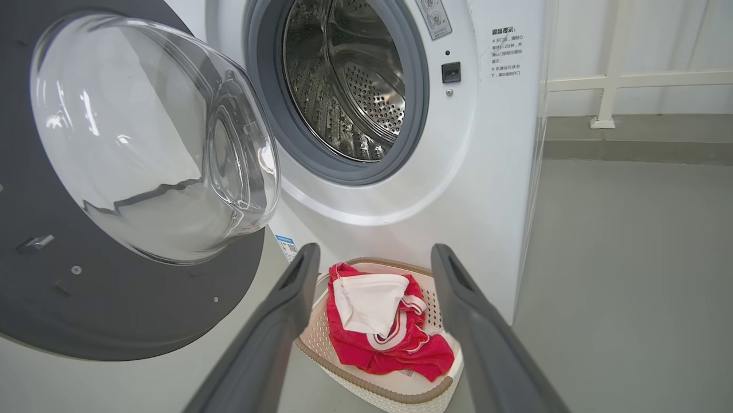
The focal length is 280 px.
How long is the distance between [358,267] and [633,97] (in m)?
1.24

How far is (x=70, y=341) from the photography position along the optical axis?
222 mm

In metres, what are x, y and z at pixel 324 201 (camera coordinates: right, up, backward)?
(-0.087, 0.056, -0.608)

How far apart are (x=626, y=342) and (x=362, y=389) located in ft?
1.57

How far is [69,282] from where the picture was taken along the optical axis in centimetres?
21.4

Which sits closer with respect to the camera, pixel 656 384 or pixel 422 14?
pixel 422 14

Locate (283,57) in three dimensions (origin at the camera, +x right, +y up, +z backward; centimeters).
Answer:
(-15.9, 32.8, -54.3)

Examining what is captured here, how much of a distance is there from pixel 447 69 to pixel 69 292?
43.5cm

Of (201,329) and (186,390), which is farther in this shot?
(186,390)

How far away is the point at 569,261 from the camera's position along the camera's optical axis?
66.3cm

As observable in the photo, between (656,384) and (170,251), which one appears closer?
(170,251)

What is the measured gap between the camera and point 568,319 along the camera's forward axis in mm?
548

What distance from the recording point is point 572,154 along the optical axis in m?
1.02

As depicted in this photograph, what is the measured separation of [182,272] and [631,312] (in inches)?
30.04

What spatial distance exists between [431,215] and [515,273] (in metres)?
0.16

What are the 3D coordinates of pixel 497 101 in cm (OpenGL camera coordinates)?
(15.1, 14.4, -32.3)

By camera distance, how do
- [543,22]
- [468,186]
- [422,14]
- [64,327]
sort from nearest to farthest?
[64,327] → [543,22] → [422,14] → [468,186]

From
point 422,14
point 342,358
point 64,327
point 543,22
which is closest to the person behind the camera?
point 64,327

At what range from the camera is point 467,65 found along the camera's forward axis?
330 mm

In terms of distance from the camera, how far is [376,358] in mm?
526

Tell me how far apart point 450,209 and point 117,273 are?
41.2 centimetres

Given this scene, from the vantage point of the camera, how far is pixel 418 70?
1.183 feet

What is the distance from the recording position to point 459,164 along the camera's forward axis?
0.40 m
